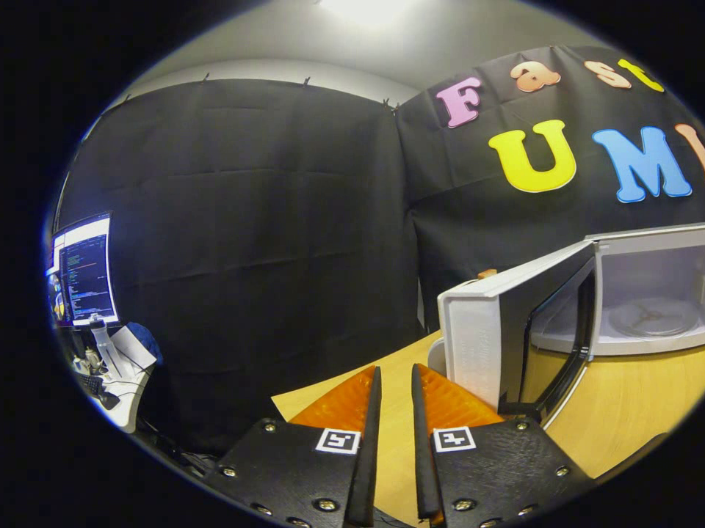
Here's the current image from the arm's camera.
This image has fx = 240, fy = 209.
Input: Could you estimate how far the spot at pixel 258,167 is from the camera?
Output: 81.9 cm
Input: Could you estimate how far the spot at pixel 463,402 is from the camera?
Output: 8.3 cm
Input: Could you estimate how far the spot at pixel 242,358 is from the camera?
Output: 75.6 cm
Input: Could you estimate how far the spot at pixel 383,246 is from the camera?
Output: 102.3 cm
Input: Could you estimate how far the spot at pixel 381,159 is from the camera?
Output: 105.1 cm
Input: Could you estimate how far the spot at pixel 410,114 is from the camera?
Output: 105.9 cm
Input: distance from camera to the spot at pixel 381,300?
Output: 100.2 cm
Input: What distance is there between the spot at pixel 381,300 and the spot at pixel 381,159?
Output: 75.5 cm
